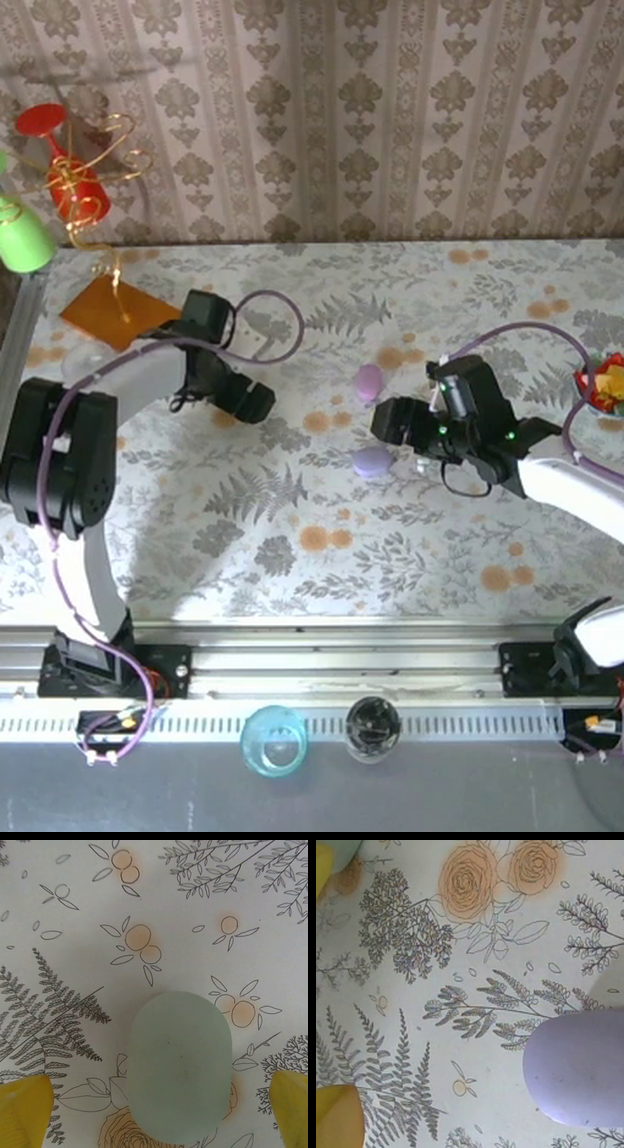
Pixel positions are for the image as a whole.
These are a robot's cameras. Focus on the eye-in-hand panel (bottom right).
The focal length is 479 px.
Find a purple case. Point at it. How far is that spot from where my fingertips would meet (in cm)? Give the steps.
Where the fingertips would meet: at (520, 1107), depth: about 9.3 cm
Purple case: at (605, 1068), depth: about 16.3 cm
Ahead = object depth - fingertip depth = 16.3 - 9.3 = 7.0 cm
Right of the fingertips: about 3.0 cm
Down from the fingertips: about 1.3 cm
Straight-line distance = sqrt(ahead^2 + right^2 + down^2) = sqrt(7.0^2 + 3.0^2 + 1.3^2) = 7.7 cm
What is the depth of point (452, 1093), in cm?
24.1
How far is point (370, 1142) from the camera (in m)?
0.276
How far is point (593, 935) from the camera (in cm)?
20.0
